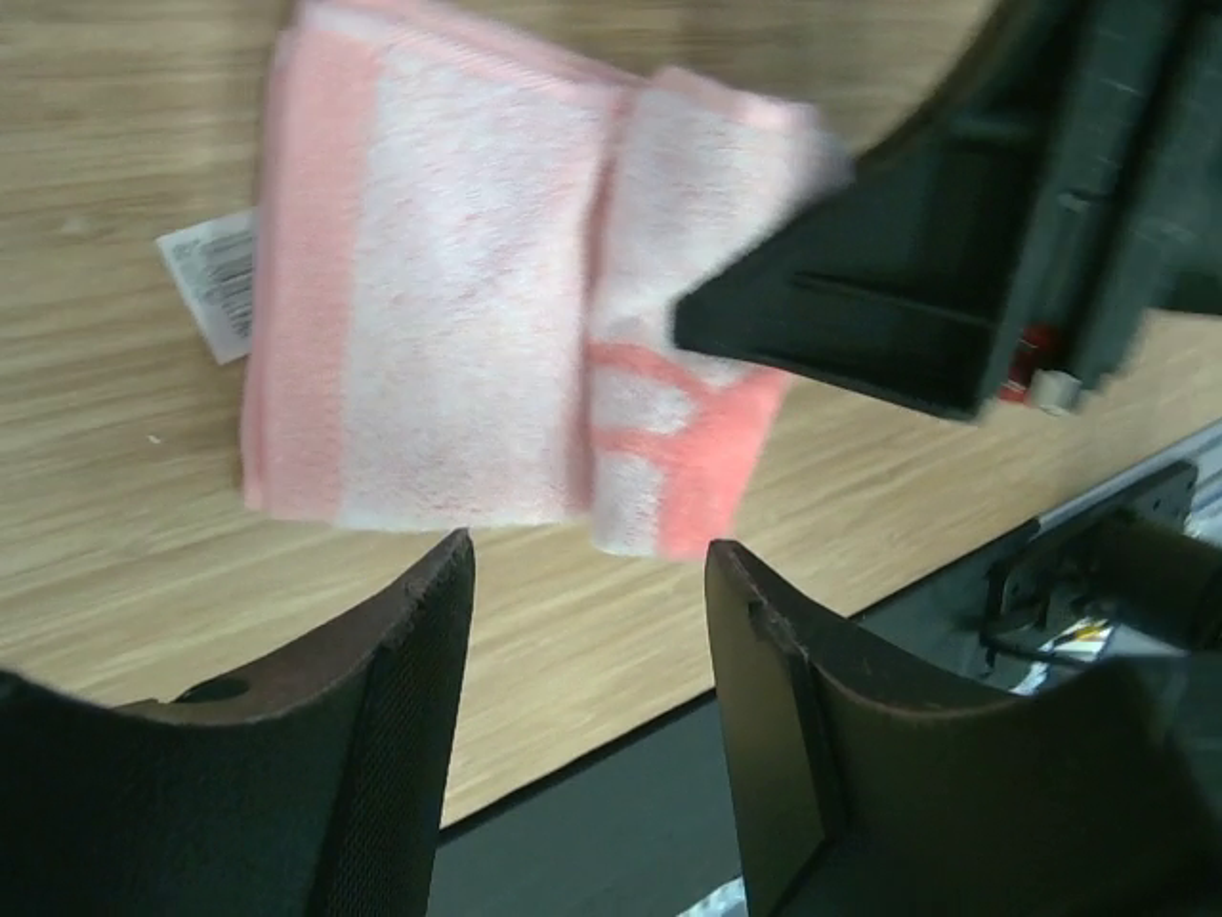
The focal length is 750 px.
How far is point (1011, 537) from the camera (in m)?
0.40
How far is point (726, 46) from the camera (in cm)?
22.3
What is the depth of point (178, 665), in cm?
19.2
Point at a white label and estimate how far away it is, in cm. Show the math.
Position in the image: (210, 287)
Edge pixels: (203, 222), (245, 355)
Size in pixels = sqrt((245 - 203)^2 + (355 - 222)^2) = 139 px
Actual size ≈ 3.1 cm
Depth = focal length * actual size / size in pixels = 750 * 3.1 / 139 = 16.7 cm
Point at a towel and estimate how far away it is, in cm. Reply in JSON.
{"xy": [430, 325], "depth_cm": 18.3}
